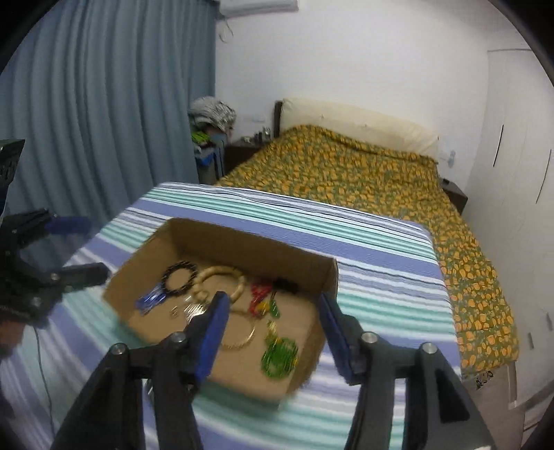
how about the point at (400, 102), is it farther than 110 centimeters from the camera Yep
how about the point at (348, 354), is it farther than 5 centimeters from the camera Yep
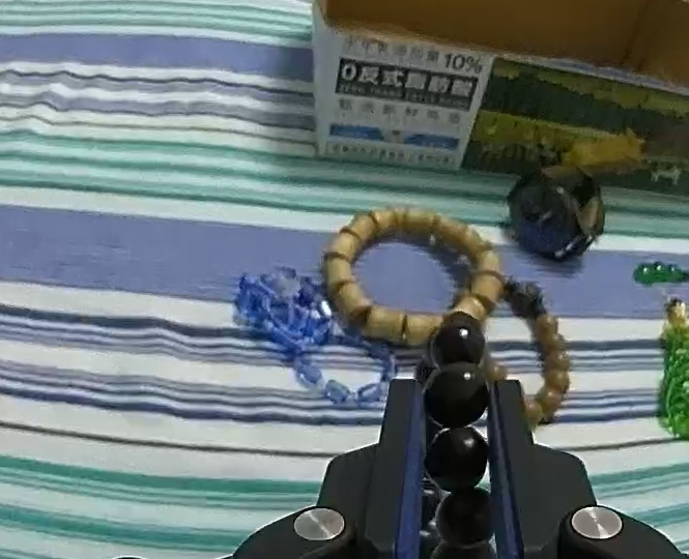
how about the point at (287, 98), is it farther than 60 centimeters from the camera Nope
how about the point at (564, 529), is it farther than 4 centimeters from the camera Yep
